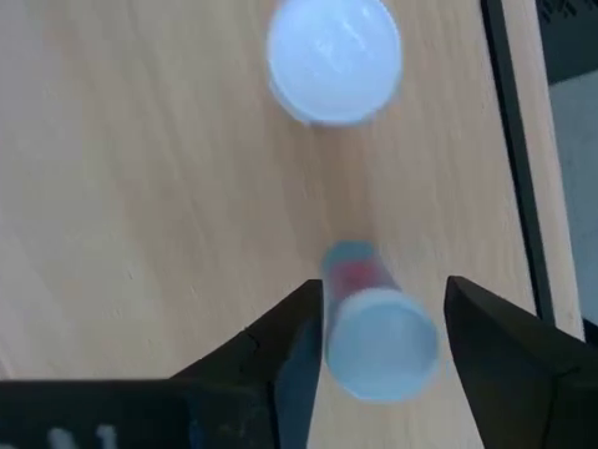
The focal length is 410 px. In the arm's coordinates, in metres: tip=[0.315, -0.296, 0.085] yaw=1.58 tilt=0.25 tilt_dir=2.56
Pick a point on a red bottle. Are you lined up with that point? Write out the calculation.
Red bottle: pixel (376, 337)
Where the gripper would land: (386, 293)
Error right in the picture ~ -0.007 m
Error up in the picture ~ -0.003 m
Picture right, in the arm's axes = (cos(yaw), sin(yaw)) = (cos(1.58), sin(1.58)) = (-0.009, 1.000)
Picture up, in the arm's axes = (-sin(yaw), cos(yaw)) = (-1.000, -0.009)
Move = error right * picture right + error up * picture up = -0.007 * (-0.009, 1.000) + (-0.003) * (-1.000, -0.009) = (0.003, -0.007) m
Goal = tip + move = (0.315, -0.296) + (0.003, -0.007) = (0.318, -0.303) m
Distance to move = sqrt(0.003**2 + (-0.007)**2) = 0.008 m
Lined up (within 0.02 m)? 0.008 < 0.02, so yes
